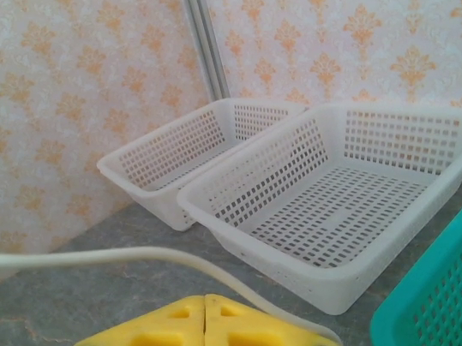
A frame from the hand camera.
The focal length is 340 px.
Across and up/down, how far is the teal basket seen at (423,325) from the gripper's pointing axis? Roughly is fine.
16 centimetres to the right / 12 centimetres down.
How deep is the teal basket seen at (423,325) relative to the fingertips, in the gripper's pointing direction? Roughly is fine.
10 centimetres.
